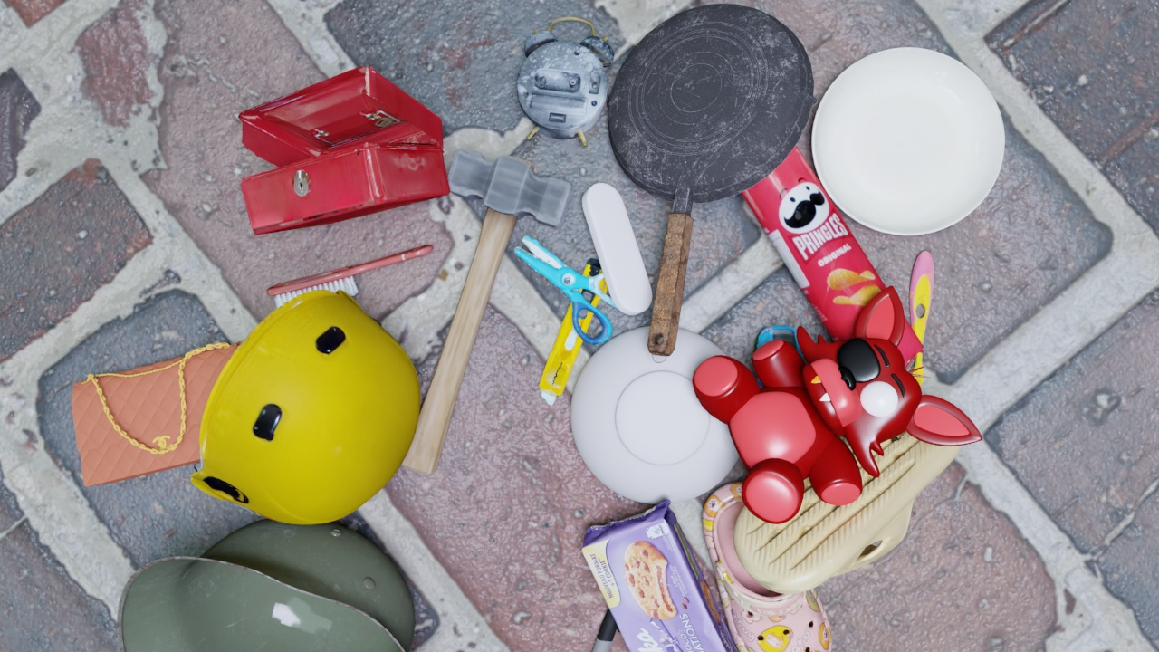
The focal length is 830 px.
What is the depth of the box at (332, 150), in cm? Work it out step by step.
Opposite edges: (240, 183), (443, 134)
Physical span across the view ≈ 19.4 cm
Span in pixels = √((443 − 240)² + (183 − 134)²) = 209 px
Depth = focal length × physical span ÷ span in pixels = 830 × 19.4 ÷ 209 = 77.0 cm
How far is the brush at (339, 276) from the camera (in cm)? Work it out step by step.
Opposite edges: (268, 293), (432, 250)
Physical span across the view ≈ 17.1 cm
Span in pixels = √((432 − 268)² + (293 − 250)²) = 170 px
Depth = focal length × physical span ÷ span in pixels = 830 × 17.1 ÷ 170 = 83.5 cm
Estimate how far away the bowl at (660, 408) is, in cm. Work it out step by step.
Opposite edges: (647, 327), (648, 504)
Physical span across the view ≈ 17.0 cm
Span in pixels = √((648 − 647)² + (504 − 327)²) = 177 px
Depth = focal length × physical span ÷ span in pixels = 830 × 17.0 ÷ 177 = 79.7 cm
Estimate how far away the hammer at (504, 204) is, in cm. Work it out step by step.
Opposite edges: (479, 154), (430, 474)
Physical span across the view ≈ 32.1 cm
Span in pixels = √((479 − 430)² + (474 − 154)²) = 324 px
Depth = focal length × physical span ÷ span in pixels = 830 × 32.1 ÷ 324 = 82.2 cm
